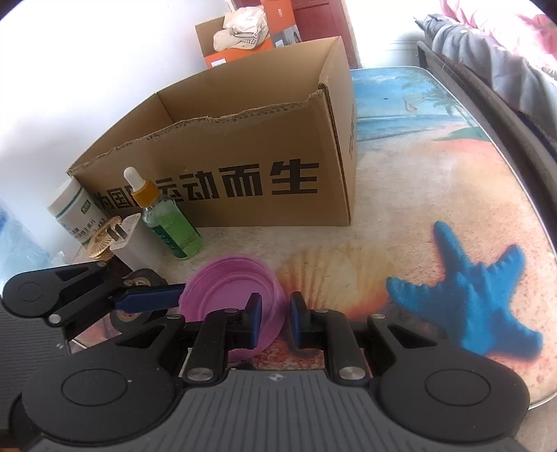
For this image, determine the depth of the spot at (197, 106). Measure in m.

Approx. 0.350 metres

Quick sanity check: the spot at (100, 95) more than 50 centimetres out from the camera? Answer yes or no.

Yes

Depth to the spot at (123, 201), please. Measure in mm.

Approx. 237 millimetres

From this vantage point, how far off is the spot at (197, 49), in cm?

Approx. 115.4 centimetres

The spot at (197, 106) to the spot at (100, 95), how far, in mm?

Approx. 746 millimetres

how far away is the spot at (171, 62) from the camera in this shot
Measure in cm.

Approx. 101.9 centimetres

